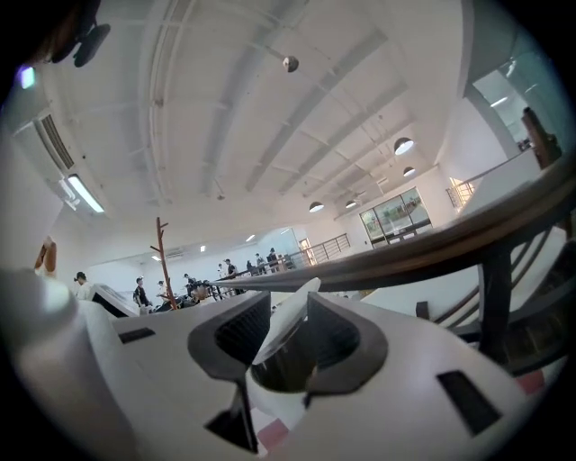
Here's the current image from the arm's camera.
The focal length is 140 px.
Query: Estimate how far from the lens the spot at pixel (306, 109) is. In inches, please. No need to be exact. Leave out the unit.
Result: 96
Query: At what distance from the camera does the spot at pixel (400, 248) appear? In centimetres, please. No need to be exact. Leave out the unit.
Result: 20
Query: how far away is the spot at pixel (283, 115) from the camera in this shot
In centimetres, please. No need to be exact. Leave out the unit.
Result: 253
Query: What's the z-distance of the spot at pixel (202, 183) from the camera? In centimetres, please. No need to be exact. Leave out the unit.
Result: 341
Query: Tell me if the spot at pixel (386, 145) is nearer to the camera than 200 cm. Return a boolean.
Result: False
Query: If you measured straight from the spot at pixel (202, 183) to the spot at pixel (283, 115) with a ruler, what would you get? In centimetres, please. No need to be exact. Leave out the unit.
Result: 277
